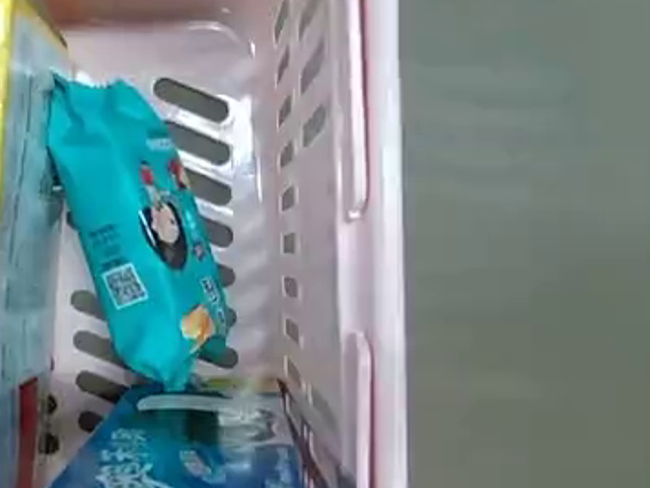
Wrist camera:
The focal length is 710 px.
Question: Distance from camera to the spot at pixel x=461, y=50: does it exceed 21 cm?
A) No
B) Yes
Answer: B

Question: From the spot at pixel x=168, y=436, how far is the spot at pixel x=468, y=286?
A) 11.0 cm
B) 7.0 cm
C) 17.3 cm
Answer: C

Question: When you look at this picture and think about how far things are from the camera, which would you say is nearer, the spot at pixel x=168, y=436 or the spot at pixel x=439, y=323?
A) the spot at pixel x=168, y=436
B) the spot at pixel x=439, y=323
Answer: A

Question: Compute the depth of the spot at pixel x=243, y=30 in camera coordinates.
A) 31.0 cm
B) 127.3 cm
C) 62.8 cm
Answer: A

Question: Estimate depth: the spot at pixel x=468, y=286.
A) 49.6 cm
B) 32.8 cm
Answer: B

Question: How far does the spot at pixel x=496, y=59 lie from the point of view of this shot?
A) 33.1 cm
B) 18.4 cm
Answer: A

Question: In this picture, how far from the camera is the spot at pixel x=275, y=365?
A) 16.4 cm
B) 31.1 cm
Answer: B

Question: Can you measure the spot at pixel x=461, y=50 to the spot at pixel x=496, y=59?
Answer: 1.6 cm

